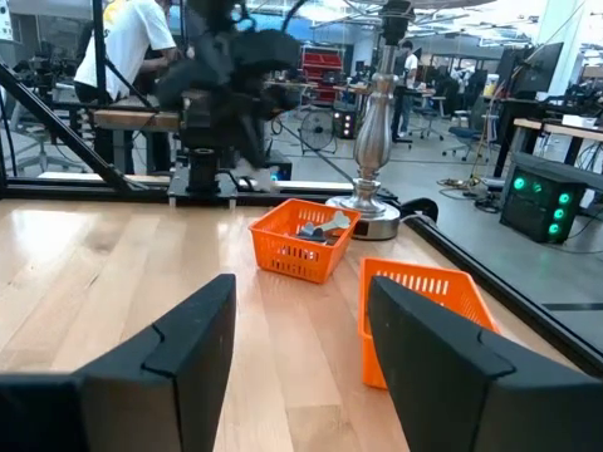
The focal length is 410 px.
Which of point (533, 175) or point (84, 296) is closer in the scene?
point (84, 296)

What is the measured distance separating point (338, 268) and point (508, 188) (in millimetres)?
3192

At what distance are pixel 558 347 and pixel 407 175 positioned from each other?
3738 millimetres

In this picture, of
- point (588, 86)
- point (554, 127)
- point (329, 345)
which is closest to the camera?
point (329, 345)

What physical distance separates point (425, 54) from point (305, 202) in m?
4.287

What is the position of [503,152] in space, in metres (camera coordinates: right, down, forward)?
(1.781, -0.654, 3.780)

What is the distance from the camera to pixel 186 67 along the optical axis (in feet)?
1.307

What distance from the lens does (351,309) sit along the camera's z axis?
1.493 feet

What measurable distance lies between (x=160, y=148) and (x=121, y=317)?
2.264 metres

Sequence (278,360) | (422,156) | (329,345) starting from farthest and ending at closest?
(422,156)
(329,345)
(278,360)

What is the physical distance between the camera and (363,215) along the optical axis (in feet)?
2.144

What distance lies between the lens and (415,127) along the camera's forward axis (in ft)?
15.501

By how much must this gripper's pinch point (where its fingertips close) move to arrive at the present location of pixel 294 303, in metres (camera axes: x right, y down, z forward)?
(-0.010, 0.067, 0.344)

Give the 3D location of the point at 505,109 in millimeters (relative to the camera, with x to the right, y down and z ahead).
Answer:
(1735, -994, 3633)

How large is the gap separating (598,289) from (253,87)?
270.3 centimetres

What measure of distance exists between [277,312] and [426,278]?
0.163 metres

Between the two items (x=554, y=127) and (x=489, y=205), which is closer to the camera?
(x=554, y=127)

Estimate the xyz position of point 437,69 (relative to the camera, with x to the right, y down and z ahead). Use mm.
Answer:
(1396, -1615, 4334)

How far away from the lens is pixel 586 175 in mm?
2889

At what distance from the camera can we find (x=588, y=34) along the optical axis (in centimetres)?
352.8

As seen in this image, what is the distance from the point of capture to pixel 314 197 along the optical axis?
2.614 feet

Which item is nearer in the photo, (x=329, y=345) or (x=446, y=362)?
(x=446, y=362)

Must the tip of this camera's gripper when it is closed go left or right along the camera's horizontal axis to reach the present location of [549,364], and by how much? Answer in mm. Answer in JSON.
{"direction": "right", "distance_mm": 36}

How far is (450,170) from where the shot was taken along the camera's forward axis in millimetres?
4337

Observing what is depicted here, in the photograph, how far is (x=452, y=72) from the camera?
4.359 meters

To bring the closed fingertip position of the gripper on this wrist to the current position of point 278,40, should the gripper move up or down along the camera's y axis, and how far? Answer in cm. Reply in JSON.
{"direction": "up", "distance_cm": 21.5}

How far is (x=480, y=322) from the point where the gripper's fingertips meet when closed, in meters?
0.328
